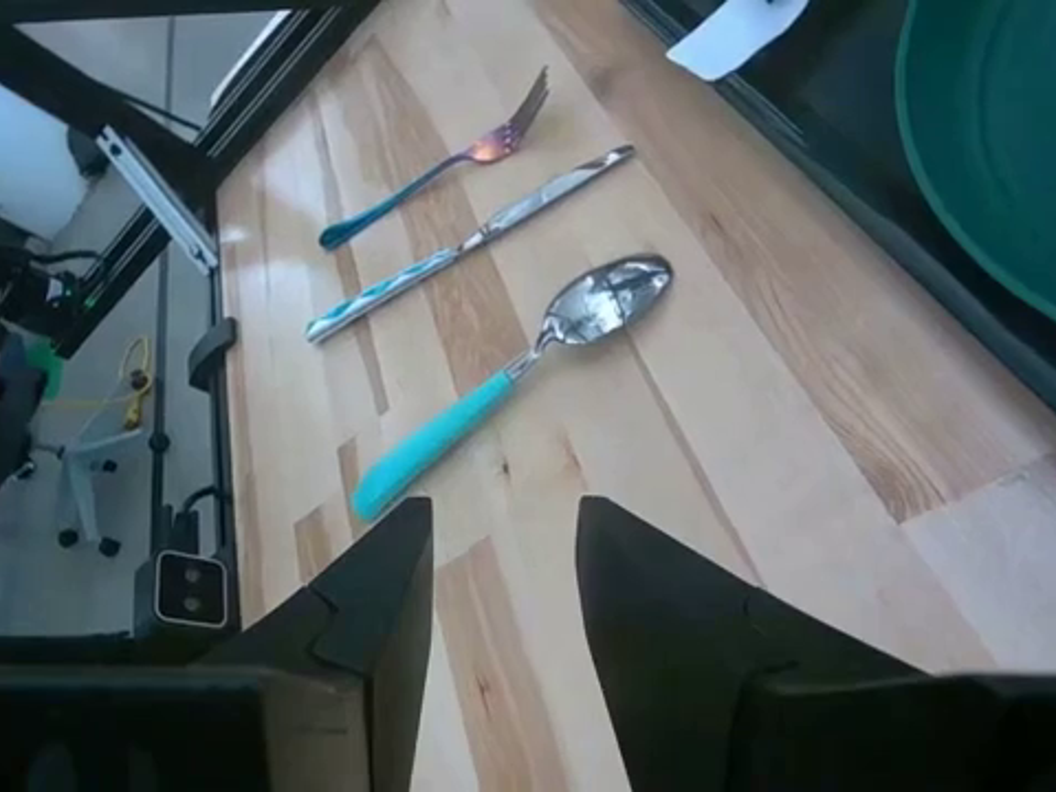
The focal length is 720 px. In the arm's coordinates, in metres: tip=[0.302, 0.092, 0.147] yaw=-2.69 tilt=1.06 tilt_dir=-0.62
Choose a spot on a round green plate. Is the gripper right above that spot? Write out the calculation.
Round green plate: pixel (1017, 67)
Spot straight below the gripper: (815, 660)
Gap right in the picture ≈ 0.103 m
Gap up in the picture ≈ 0.155 m
Picture right, in the arm's axes = (cos(yaw), sin(yaw)) = (cos(-2.69), sin(-2.69)) = (-0.900, -0.436)
Picture up, in the arm's axes = (-sin(yaw), cos(yaw)) = (0.436, -0.900)
Move = gap right × picture right + gap up × picture up = 0.103 × (-0.900, -0.436) + 0.155 × (0.436, -0.900) = (-0.025, -0.184) m
Goal = tip + move = (0.302, 0.092) + (-0.025, -0.184) = (0.277, -0.092) m
Distance to move = √((-0.025)² + (-0.184)²) = 0.186 m
Lined up (within 0.02 m)? 0.186 ≥ 0.02, so no
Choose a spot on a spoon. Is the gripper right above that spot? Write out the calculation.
Spoon: pixel (606, 298)
Spot straight below the gripper: (815, 660)
Gap right in the picture ≈ -0.045 m
Gap up in the picture ≈ 0.152 m
Picture right, in the arm's axes = (cos(yaw), sin(yaw)) = (cos(-2.69), sin(-2.69)) = (-0.900, -0.436)
Picture up, in the arm's axes = (-sin(yaw), cos(yaw)) = (0.436, -0.900)
Move = gap right × picture right + gap up × picture up = -0.045 × (-0.900, -0.436) + 0.152 × (0.436, -0.900) = (0.107, -0.117) m
Goal = tip + move = (0.302, 0.092) + (0.107, -0.117) = (0.409, -0.025) m
Distance to move = √(0.107² + (-0.117)²) = 0.159 m
Lined up (within 0.02 m)? 0.159 ≥ 0.02, so no
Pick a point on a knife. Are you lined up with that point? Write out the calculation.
Knife: pixel (568, 183)
Spot straight below the gripper: (815, 660)
Gap right in the picture ≈ -0.057 m
Gap up in the picture ≈ 0.230 m
Picture right, in the arm's axes = (cos(yaw), sin(yaw)) = (cos(-2.69), sin(-2.69)) = (-0.900, -0.436)
Picture up, in the arm's axes = (-sin(yaw), cos(yaw)) = (0.436, -0.900)
Move = gap right × picture right + gap up × picture up = -0.057 × (-0.900, -0.436) + 0.230 × (0.436, -0.900) = (0.152, -0.182) m
Goal = tip + move = (0.302, 0.092) + (0.152, -0.182) = (0.454, -0.090) m
Distance to move = √(0.152² + (-0.182)²) = 0.237 m
Lined up (within 0.02 m)? 0.237 ≥ 0.02, so no
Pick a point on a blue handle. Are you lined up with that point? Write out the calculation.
Blue handle: pixel (386, 480)
Spot straight below the gripper: (815, 660)
Gap right in the picture ≈ -0.171 m
Gap up in the picture ≈ 0.102 m
Picture right, in the arm's axes = (cos(yaw), sin(yaw)) = (cos(-2.69), sin(-2.69)) = (-0.900, -0.436)
Picture up, in the arm's axes = (-sin(yaw), cos(yaw)) = (0.436, -0.900)
Move = gap right × picture right + gap up × picture up = -0.171 × (-0.900, -0.436) + 0.102 × (0.436, -0.900) = (0.198, -0.017) m
Goal = tip + move = (0.302, 0.092) + (0.198, -0.017) = (0.500, 0.075) m
Distance to move = √(0.198² + (-0.017)²) = 0.199 m
Lined up (within 0.02 m)? 0.199 ≥ 0.02, so no
